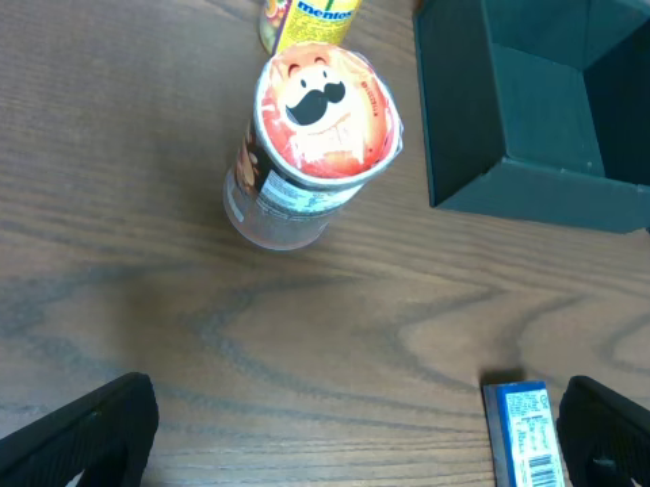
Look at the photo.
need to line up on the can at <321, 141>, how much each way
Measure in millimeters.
left: 14, up: 26
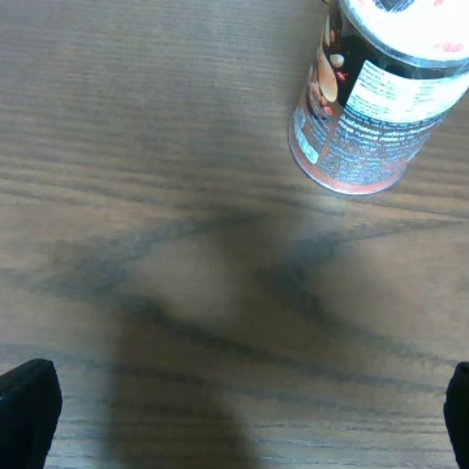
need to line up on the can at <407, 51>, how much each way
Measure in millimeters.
right: 51, up: 66
